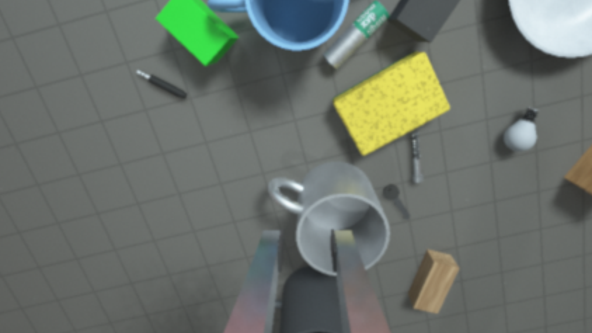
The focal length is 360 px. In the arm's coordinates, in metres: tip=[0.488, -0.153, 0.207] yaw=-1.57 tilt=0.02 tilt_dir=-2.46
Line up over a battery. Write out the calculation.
Battery: at (357, 34)
Going straight down, the gripper lands at: (304, 111)
Offset right in the image ~ 0.050 m
Offset up in the image ~ 0.078 m
Image right, in the arm's axes = (cos(yaw), sin(yaw)) = (cos(-1.57), sin(-1.57)) = (0.001, -1.000)
Image up, in the arm's axes = (-sin(yaw), cos(yaw)) = (1.000, 0.001)
Move = offset right * image right + offset up * image up = 0.050 * (0.001, -1.000) + 0.078 * (1.000, 0.001) = (0.078, -0.050) m
New position = tip + move = (0.488, -0.153) + (0.078, -0.050) = (0.566, -0.203) m
Length of the move = sqrt(0.078**2 + (-0.050)**2) = 0.093 m
Lined up already (within 0.02 m)? 0.093 >= 0.02, so no
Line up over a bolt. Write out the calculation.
Bolt: at (415, 158)
Going straight down, the gripper lands at: (304, 111)
Offset right in the image ~ 0.121 m
Offset up in the image ~ -0.049 m
Image right, in the arm's axes = (cos(yaw), sin(yaw)) = (cos(-1.57), sin(-1.57)) = (0.001, -1.000)
Image up, in the arm's axes = (-sin(yaw), cos(yaw)) = (1.000, 0.001)
Move = offset right * image right + offset up * image up = 0.121 * (0.001, -1.000) + (-0.049) * (1.000, 0.001) = (-0.049, -0.121) m
New position = tip + move = (0.488, -0.153) + (-0.049, -0.121) = (0.439, -0.274) m
Length of the move = sqrt((-0.049)**2 + (-0.121)**2) = 0.131 m
Lined up already (within 0.02 m)? 0.131 >= 0.02, so no
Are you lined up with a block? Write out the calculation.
Block: at (197, 27)
Going straight down, the gripper lands at: (304, 111)
Offset right in the image ~ -0.093 m
Offset up in the image ~ 0.084 m
Image right, in the arm's axes = (cos(yaw), sin(yaw)) = (cos(-1.57), sin(-1.57)) = (0.001, -1.000)
Image up, in the arm's axes = (-sin(yaw), cos(yaw)) = (1.000, 0.001)
Move = offset right * image right + offset up * image up = -0.093 * (0.001, -1.000) + 0.084 * (1.000, 0.001) = (0.084, 0.093) m
New position = tip + move = (0.488, -0.153) + (0.084, 0.093) = (0.572, -0.060) m
Length of the move = sqrt(0.084**2 + 0.093**2) = 0.125 m
Lined up (within 0.02 m)? 0.125 >= 0.02, so no
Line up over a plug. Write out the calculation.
Plug: at (164, 85)
Going straight down, the gripper lands at: (304, 111)
Offset right in the image ~ -0.141 m
Offset up in the image ~ 0.030 m
Image right, in the arm's axes = (cos(yaw), sin(yaw)) = (cos(-1.57), sin(-1.57)) = (0.001, -1.000)
Image up, in the arm's axes = (-sin(yaw), cos(yaw)) = (1.000, 0.001)
Move = offset right * image right + offset up * image up = -0.141 * (0.001, -1.000) + 0.030 * (1.000, 0.001) = (0.030, 0.141) m
New position = tip + move = (0.488, -0.153) + (0.030, 0.141) = (0.518, -0.012) m
Length of the move = sqrt(0.030**2 + 0.141**2) = 0.144 m
Lined up already (within 0.02 m)? 0.144 >= 0.02, so no
